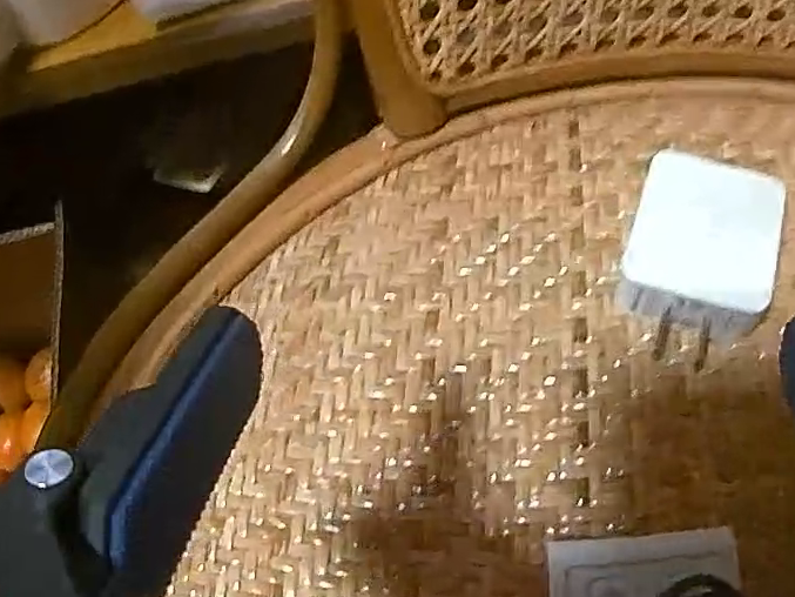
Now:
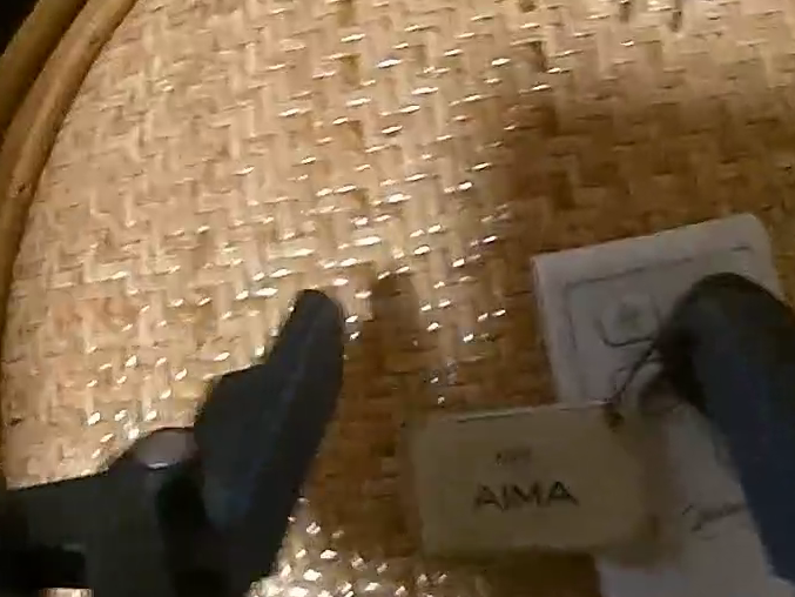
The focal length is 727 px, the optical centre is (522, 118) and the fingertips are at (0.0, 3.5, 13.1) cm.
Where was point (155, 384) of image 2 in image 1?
[228, 577]
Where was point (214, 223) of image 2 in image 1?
[299, 468]
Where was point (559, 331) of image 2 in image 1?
out of view
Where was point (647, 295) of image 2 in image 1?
[632, 581]
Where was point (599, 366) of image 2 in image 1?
out of view
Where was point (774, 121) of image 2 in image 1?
[769, 448]
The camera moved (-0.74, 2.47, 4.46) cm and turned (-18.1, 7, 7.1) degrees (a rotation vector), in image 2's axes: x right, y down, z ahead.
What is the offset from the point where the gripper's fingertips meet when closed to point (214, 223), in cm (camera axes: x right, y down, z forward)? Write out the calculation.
Match in image 1: (299, 468)
Lens distortion: large, but it mostly cancels out here
With the camera's turn undone = (299, 468) rotated by (18.1, -7, -7.1) degrees = (254, 251)
Shift in x = 254 - 214 = 40 px
Pixels from centre = 254 - 522 = -268 px
Depth = (focal length · move right - pixels from centre · move ahead) / shift = (727 · (-0.74) - (-268) · 4.46) / 40 = (-537.98 - (-1195.28)) / 40 = 657.3 / 40 = 16.4 cm
Right of the camera ≈ -7.5 cm
Down from the camera ≈ 2.6 cm
From the fingertips = (right, down, depth) - fingertips = (-7.5, 2.6, 16.4) - (0.0, 3.5, 13.1) = (-7.5, -0.9, 3.3) cm
Would closing now pinch that exact spot? no
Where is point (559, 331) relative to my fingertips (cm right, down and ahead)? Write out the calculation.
Match in image 1: out of view, so can't triangulate
Depth by eye ≈ 14.0 cm
Right of the camera = (x - centre x) · depth / focal length = (559 - 522) · 14.0 / 727 = 0.7 cm
Down from the camera = (y - centre y) · depth / focal length = (331 - 118) · 14.0 / 727 = 4.1 cm
From the fingertips = (right, down, depth) - fingertips = (0.7, 4.1, 14.0) - (0.0, 3.5, 13.1) = (0.7, 0.6, 0.9) cm
Would closing now pinch that exact spot? maybe
